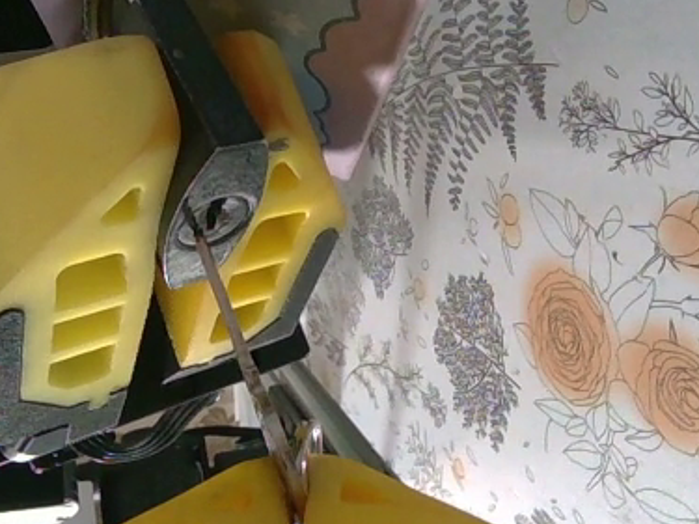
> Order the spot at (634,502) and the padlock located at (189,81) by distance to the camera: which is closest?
the padlock located at (189,81)
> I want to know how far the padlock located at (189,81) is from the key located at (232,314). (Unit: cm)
3.7 cm
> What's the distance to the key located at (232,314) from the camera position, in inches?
4.3 in
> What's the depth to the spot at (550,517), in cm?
23.8 cm
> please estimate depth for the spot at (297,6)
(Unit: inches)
4.2 in
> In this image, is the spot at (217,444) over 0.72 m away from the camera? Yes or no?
no
